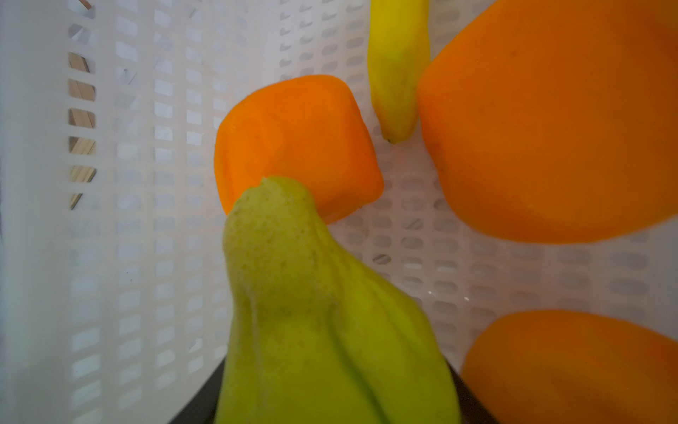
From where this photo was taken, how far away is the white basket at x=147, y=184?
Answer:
around 10.8 cm
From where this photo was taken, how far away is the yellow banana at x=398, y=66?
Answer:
around 9.7 cm
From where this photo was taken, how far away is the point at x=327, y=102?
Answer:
around 8.0 cm
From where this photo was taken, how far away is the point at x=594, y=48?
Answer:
around 5.2 cm
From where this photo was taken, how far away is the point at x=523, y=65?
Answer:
around 5.8 cm
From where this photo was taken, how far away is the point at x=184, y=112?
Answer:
around 12.0 cm
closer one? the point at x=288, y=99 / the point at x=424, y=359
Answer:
the point at x=424, y=359
